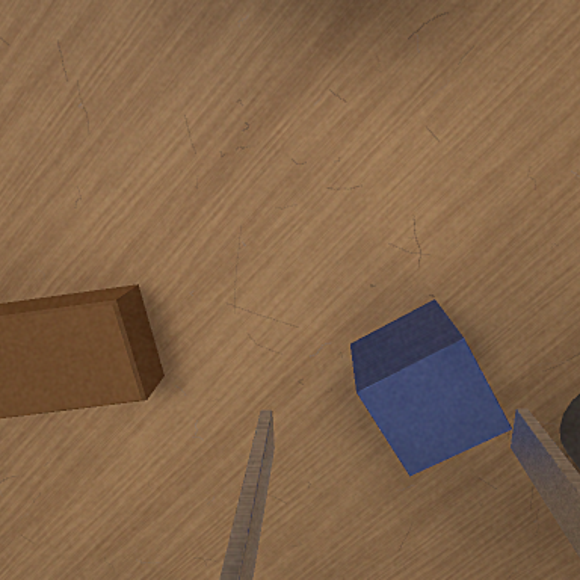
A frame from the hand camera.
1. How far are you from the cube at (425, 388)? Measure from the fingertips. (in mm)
23mm
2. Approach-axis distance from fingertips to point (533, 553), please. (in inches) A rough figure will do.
2in
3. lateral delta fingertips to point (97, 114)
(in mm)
95mm left
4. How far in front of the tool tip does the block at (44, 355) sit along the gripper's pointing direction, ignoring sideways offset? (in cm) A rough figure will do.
4cm
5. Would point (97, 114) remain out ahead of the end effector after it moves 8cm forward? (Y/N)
N
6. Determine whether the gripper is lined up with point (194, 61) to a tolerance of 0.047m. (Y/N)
N
